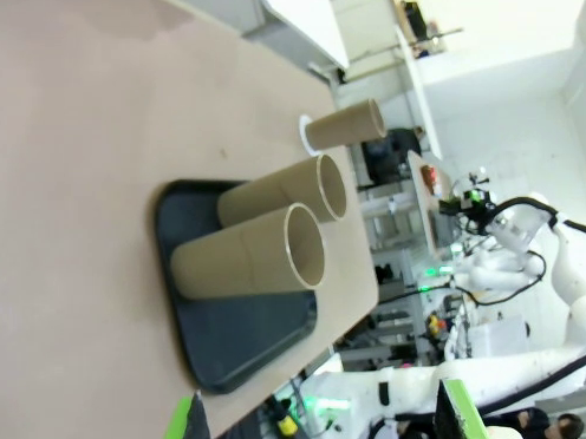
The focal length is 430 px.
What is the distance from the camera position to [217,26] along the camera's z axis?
2.239 ft

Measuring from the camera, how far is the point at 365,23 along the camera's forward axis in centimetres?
421.1

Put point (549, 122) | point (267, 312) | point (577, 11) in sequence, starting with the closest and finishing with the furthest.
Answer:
point (267, 312), point (577, 11), point (549, 122)

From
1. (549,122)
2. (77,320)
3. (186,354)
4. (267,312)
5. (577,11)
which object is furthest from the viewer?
(549,122)

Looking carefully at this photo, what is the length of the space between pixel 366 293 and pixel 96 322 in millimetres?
751

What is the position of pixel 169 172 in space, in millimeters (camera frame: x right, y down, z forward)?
(-149, -58, 506)

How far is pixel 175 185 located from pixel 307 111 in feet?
1.751

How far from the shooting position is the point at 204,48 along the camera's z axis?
2.075ft

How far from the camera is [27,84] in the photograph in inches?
13.49

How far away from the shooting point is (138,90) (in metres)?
0.483

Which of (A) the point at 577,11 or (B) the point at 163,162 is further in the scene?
(A) the point at 577,11

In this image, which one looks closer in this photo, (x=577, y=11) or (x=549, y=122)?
(x=577, y=11)

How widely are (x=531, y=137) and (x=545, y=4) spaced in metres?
1.575

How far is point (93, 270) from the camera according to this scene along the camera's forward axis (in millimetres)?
376

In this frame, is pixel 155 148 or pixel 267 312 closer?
pixel 155 148

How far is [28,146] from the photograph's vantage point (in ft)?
1.104

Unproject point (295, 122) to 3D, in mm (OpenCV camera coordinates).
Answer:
(6, -202, 877)

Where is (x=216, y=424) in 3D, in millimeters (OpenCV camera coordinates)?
(-90, 240, 461)

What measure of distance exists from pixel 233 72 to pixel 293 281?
1.451 feet

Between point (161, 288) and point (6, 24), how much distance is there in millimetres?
327

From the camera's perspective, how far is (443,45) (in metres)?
4.299

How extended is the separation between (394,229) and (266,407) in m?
2.582

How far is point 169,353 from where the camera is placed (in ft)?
1.430
